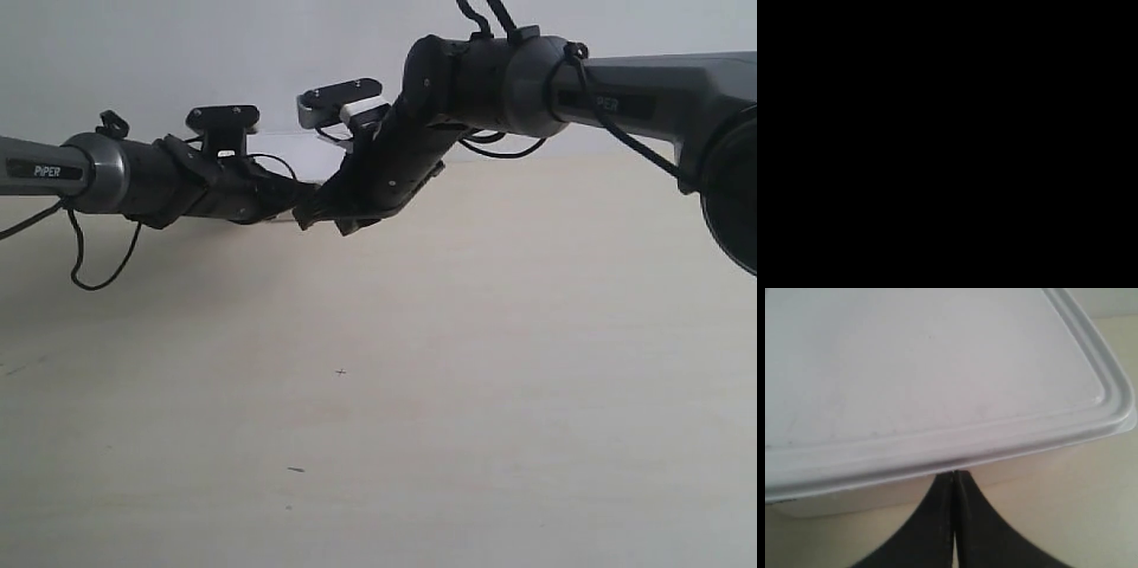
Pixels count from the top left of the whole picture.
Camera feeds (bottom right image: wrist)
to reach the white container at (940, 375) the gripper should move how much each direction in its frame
0.2 inches left, 1.7 inches up and 1.1 inches forward
